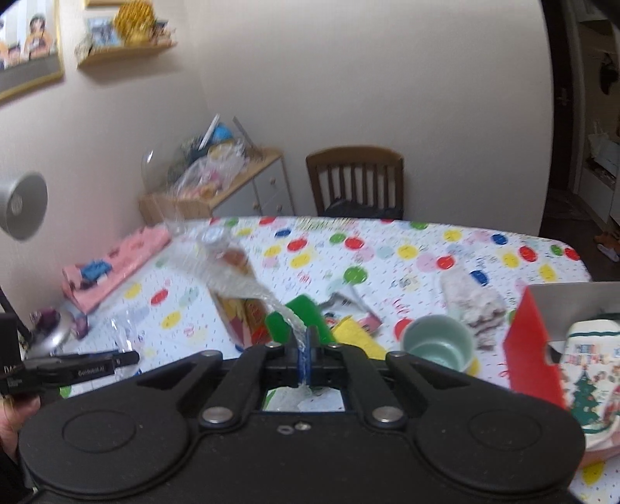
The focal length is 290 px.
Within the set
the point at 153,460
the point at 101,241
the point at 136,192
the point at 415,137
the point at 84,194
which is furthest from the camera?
the point at 415,137

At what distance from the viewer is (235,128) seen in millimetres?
1267

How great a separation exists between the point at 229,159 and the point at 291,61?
0.54 meters

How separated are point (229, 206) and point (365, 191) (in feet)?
2.04

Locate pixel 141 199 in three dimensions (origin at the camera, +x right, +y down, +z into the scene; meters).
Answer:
(-0.599, -0.241, 0.928)

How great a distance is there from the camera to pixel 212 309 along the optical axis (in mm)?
509

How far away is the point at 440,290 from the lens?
43.8 cm

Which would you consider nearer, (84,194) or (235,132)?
(84,194)

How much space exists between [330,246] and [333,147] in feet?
2.45

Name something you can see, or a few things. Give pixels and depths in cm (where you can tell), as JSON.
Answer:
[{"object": "green mug", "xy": [438, 341], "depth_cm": 31.6}, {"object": "red box", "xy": [535, 349], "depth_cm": 22.1}, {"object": "green sponge", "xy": [306, 314]}, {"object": "yellow sponge", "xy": [357, 333], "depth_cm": 35.7}, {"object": "grey towel", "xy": [473, 299], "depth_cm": 37.1}]

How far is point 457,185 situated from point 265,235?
91.9 centimetres

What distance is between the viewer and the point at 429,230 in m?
0.58

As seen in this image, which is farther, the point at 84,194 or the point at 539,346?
the point at 84,194

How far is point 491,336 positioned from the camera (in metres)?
0.33

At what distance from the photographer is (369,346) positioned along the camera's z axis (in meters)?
0.35

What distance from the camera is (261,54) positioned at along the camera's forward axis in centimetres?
102.1

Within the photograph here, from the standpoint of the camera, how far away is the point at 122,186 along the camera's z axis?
0.87 meters

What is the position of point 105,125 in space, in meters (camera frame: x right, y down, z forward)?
(-0.700, -0.493, 0.755)
